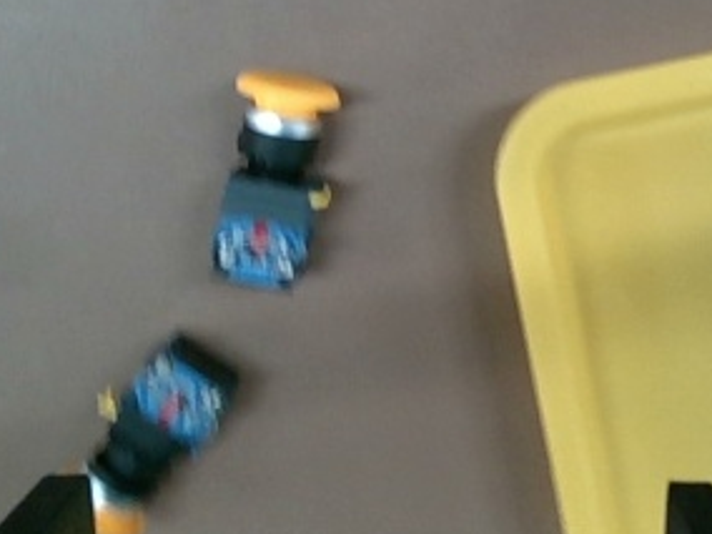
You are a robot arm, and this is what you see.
Q1. which is deeper point <557, 99> or point <452, 362>
Tell me briefly.
A1. Between point <557, 99> and point <452, 362>, the more distant from the lens is point <452, 362>.

Q2. How far back from the lens is point <407, 495>? Tell me briefly.
A2. Along the camera's viewing axis, point <407, 495> is 16.6 inches out.

Q3. Give the depth of point <337, 131> relative to the camera. Tell me briefly.
A3. The range from the camera to point <337, 131> is 15.2 inches.

Q4. So how far away from us is point <638, 359> in this picture? Tell me briefly.
A4. From where the picture was taken, point <638, 359> is about 15.7 inches away.

Q5. Compute the depth of point <693, 437> in camera coordinates. Tell me briefly.
A5. Point <693, 437> is at a depth of 15.9 inches.

Q6. How distant is point <557, 99> from point <337, 131>? Tell me briefly.
A6. Straight-line distance, point <337, 131> to point <557, 99>: 3.6 inches.

Q7. Need depth of point <439, 522> from the camera. Tell me briefly.
A7. The distance between the lens and point <439, 522> is 16.7 inches.

